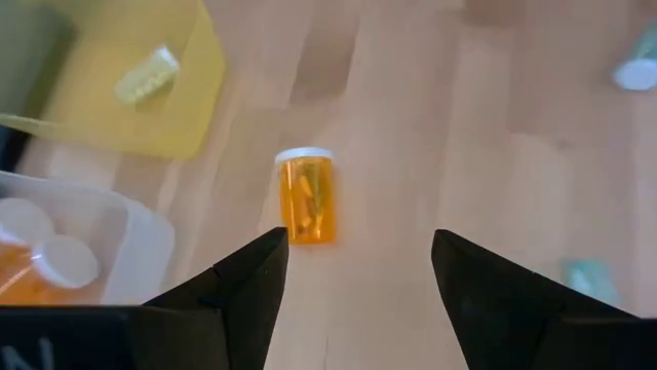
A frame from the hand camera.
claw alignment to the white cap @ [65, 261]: 21.6 centimeters to the left, 8.4 centimeters down.
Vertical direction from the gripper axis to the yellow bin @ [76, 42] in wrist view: Up.
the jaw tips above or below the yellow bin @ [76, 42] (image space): Below.
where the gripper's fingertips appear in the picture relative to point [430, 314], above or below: Above.
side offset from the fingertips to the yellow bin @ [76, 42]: 26.7 centimeters to the left.
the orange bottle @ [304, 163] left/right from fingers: 3.0 centimeters to the left.
